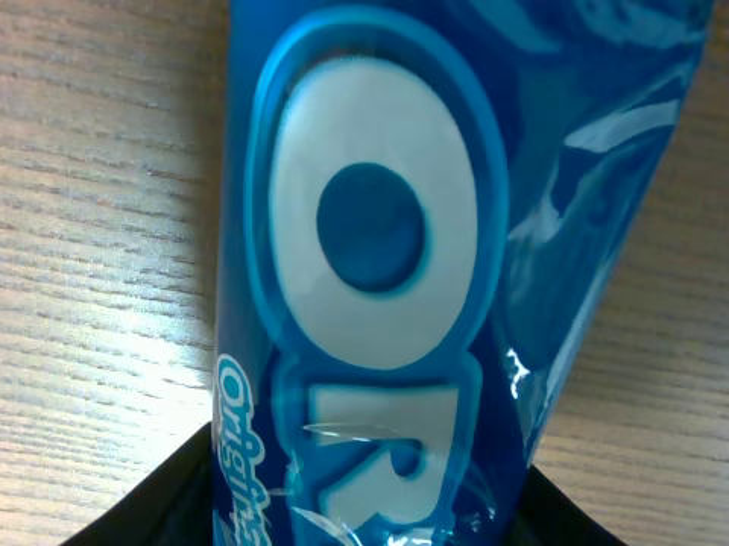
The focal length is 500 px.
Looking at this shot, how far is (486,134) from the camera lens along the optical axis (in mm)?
43

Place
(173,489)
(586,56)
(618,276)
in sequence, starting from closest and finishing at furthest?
(586,56)
(173,489)
(618,276)

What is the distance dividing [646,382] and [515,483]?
5.4 cm

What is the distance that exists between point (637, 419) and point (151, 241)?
0.339ft

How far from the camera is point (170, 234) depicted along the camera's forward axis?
3.36 inches

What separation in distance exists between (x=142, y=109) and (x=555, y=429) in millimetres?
100

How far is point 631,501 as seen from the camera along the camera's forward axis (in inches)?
4.53

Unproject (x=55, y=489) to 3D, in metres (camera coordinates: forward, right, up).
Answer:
(0.110, -0.071, -0.050)

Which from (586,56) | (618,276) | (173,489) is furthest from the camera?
(618,276)

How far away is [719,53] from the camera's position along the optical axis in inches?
2.98

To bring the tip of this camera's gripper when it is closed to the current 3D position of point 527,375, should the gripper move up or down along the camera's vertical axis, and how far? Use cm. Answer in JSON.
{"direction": "up", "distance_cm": 2.3}

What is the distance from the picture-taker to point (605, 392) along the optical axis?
0.334 feet

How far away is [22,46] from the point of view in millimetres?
72

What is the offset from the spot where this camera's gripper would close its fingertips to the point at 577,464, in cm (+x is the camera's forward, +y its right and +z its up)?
(1.5, 5.2, -0.8)

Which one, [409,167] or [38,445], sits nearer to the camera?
[409,167]

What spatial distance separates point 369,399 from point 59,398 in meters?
0.080

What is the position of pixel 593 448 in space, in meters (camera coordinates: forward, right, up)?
(0.108, 0.049, -0.038)

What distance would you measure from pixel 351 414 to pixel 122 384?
0.216 ft

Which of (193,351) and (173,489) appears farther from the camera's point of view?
(193,351)

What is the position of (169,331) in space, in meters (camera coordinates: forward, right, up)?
(0.093, -0.037, -0.011)

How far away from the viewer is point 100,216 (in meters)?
0.083

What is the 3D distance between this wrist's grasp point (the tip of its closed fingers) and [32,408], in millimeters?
65

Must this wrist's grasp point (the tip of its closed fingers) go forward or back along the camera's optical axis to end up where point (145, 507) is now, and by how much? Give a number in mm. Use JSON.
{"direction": "back", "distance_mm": 34}

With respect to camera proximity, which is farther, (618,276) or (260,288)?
(618,276)

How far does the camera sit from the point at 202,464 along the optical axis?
0.073 metres

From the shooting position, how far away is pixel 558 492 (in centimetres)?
6.7

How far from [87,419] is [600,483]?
0.114 meters
